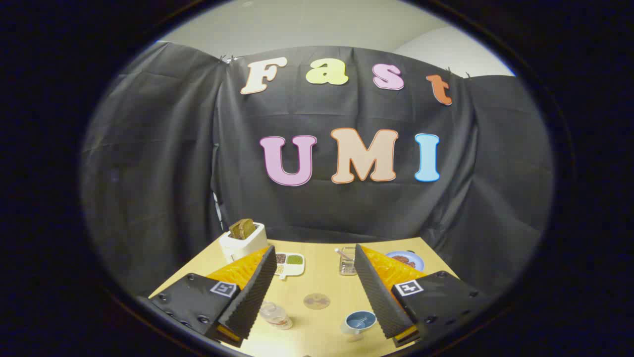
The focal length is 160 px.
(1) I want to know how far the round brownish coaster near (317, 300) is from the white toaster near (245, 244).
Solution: 32.4 centimeters
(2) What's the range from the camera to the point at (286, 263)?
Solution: 57.5 centimeters
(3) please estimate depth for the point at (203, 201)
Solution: 78.7 centimeters
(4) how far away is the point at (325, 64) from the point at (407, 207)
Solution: 103.8 centimeters
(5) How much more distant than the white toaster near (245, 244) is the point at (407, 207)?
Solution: 33.6 centimeters
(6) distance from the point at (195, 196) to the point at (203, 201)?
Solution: 6.1 centimeters
